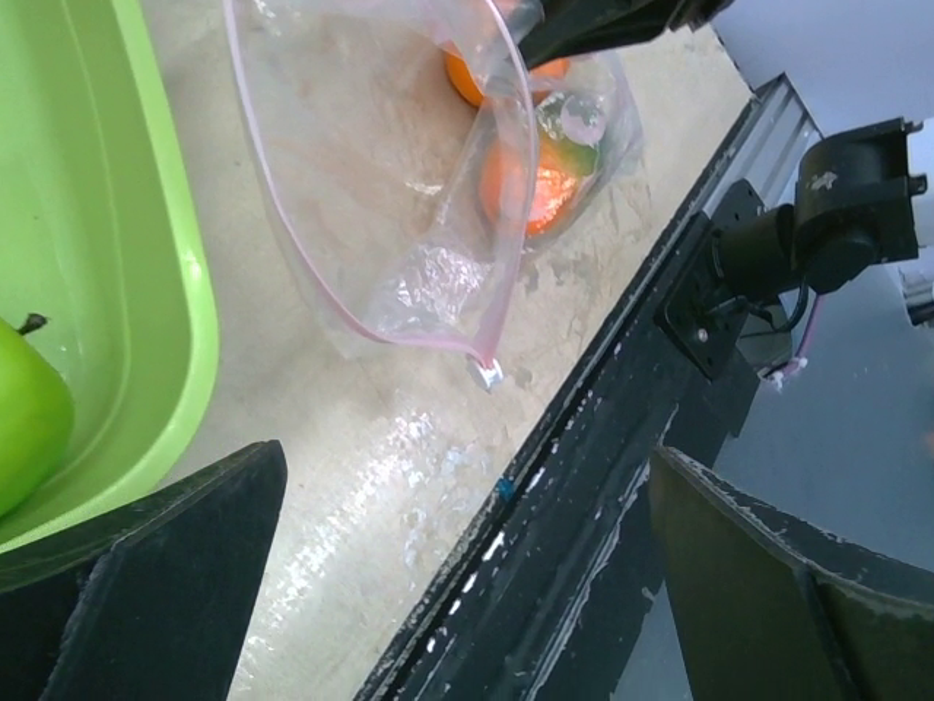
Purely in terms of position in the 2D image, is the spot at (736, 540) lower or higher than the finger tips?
lower
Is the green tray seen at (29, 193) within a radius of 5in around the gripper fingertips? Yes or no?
no
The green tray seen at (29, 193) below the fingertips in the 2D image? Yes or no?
no
